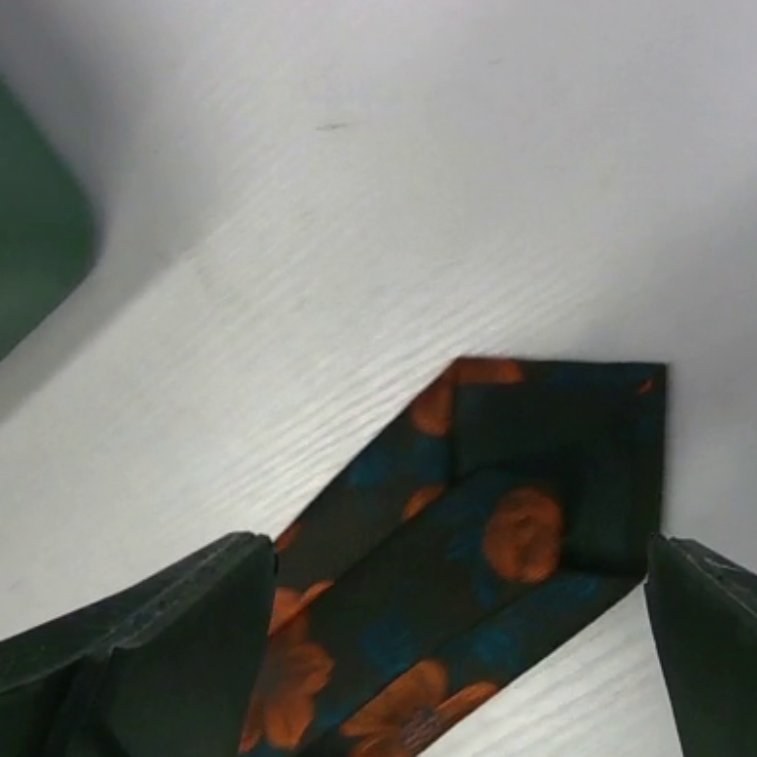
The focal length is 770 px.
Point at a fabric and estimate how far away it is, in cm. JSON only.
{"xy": [492, 521], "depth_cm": 20.4}
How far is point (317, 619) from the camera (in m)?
0.217
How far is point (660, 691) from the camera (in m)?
0.206
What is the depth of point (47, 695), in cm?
7.0
